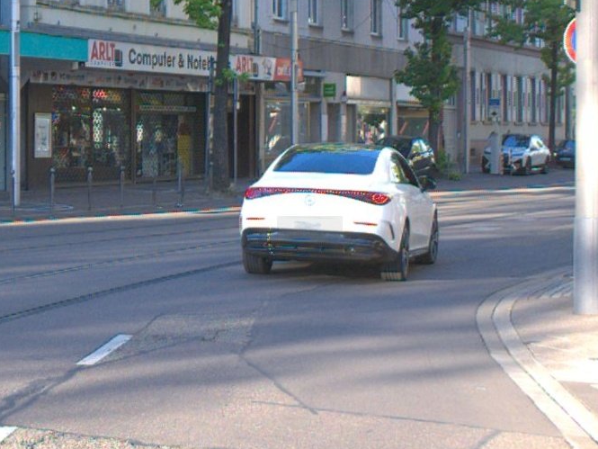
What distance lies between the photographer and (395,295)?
1492 cm

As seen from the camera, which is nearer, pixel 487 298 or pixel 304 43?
pixel 487 298

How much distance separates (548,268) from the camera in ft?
60.8

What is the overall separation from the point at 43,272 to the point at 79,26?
25.5 metres

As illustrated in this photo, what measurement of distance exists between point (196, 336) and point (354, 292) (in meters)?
3.71

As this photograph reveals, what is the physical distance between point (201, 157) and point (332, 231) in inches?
1303

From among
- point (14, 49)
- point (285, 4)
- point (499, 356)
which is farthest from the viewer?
point (285, 4)

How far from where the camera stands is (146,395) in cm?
894

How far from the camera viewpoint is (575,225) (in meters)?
26.7

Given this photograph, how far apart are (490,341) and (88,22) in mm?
31186

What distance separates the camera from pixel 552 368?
34.6 feet

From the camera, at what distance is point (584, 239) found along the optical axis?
2337 centimetres

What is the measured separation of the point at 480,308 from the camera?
1412cm

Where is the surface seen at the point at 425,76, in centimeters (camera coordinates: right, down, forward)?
(484, -544, 5703)

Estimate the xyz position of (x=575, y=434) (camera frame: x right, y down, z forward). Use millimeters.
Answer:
(1469, 1067, 8200)

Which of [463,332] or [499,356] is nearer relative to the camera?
[499,356]

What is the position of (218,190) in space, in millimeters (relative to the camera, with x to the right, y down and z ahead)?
(-2199, -899, 40086)

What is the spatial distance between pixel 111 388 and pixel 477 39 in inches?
2679

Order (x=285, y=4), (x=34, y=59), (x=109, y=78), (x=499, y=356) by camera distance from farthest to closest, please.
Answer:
(x=285, y=4) > (x=109, y=78) > (x=34, y=59) > (x=499, y=356)

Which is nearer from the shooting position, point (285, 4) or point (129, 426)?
point (129, 426)

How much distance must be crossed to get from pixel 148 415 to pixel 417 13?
4926 centimetres

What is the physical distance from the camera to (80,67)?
124 feet

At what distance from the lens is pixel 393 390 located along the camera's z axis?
933 cm
